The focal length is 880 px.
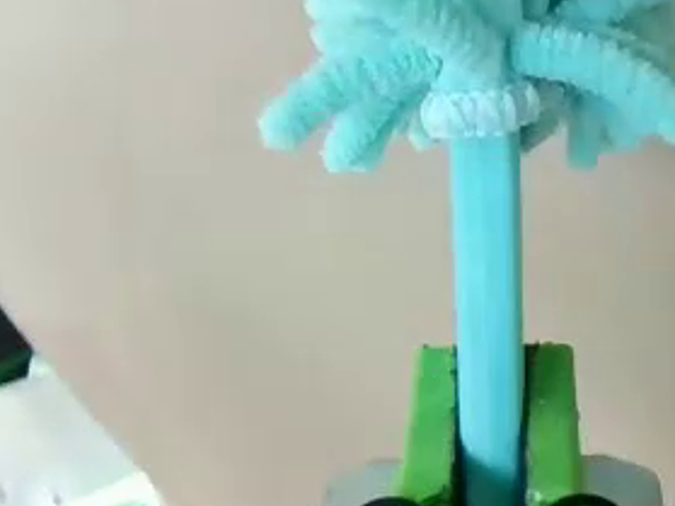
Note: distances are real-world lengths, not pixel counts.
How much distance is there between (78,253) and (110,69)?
0.330ft

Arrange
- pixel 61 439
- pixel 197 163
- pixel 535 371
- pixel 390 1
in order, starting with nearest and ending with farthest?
1. pixel 390 1
2. pixel 535 371
3. pixel 197 163
4. pixel 61 439

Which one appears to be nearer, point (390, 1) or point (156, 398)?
point (390, 1)

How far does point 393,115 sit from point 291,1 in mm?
231

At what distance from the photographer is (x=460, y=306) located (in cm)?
12.2

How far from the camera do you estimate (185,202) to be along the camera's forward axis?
39.5 centimetres

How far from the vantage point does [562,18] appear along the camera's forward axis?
0.347ft

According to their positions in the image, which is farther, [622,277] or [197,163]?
[197,163]

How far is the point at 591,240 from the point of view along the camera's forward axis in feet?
0.87

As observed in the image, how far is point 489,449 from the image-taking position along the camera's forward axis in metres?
0.12

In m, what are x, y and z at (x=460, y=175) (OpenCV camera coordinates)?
(0.017, -0.010, 0.117)

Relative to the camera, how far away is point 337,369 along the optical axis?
345mm

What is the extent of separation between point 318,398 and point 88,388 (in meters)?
0.17

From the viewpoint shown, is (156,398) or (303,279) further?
(156,398)

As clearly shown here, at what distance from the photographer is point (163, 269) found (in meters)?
0.41

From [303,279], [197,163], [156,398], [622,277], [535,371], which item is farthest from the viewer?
[156,398]

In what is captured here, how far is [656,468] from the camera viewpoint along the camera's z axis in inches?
10.26

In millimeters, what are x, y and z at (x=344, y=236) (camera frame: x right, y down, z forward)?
(3, -6, 333)

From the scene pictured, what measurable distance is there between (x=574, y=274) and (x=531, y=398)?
153 mm

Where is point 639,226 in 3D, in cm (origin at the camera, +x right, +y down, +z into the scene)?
(9.1, -0.7, 25.5)

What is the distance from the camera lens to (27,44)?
47.8 cm

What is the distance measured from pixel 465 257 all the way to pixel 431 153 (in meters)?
0.19

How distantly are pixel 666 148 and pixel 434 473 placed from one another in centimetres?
16.5
